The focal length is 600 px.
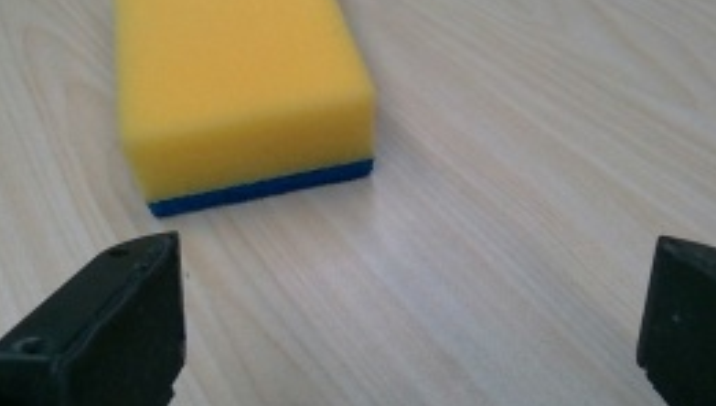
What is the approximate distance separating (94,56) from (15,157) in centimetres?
5.3

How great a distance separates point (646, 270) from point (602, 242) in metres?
0.014

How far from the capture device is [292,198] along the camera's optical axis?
18.4 centimetres

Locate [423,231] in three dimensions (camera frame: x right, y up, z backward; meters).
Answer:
(0.019, -0.009, -0.176)

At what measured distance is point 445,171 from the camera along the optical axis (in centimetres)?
19.0

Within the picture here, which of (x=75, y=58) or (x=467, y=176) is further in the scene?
(x=75, y=58)

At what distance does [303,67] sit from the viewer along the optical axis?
169 millimetres

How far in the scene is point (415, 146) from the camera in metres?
0.196

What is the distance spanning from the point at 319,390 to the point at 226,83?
86 mm

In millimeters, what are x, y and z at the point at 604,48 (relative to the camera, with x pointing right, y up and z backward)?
(93, 58, -226)

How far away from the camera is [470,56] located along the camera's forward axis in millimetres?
224

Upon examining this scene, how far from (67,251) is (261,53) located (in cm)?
8.1

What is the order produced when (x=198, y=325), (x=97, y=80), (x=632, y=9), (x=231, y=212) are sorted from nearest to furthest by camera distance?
(x=198, y=325) < (x=231, y=212) < (x=97, y=80) < (x=632, y=9)

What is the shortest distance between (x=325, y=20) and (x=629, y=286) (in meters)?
0.117

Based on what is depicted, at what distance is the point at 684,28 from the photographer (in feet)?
0.764

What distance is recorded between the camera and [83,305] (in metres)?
0.071

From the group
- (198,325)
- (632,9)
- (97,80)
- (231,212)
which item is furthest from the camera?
(632,9)

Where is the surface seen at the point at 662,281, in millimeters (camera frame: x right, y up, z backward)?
(46, -12, -90)

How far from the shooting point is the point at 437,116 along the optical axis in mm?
205

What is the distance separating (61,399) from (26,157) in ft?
0.519

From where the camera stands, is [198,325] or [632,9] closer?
[198,325]

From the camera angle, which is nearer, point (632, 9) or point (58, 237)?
point (58, 237)

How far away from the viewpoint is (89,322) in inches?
2.68
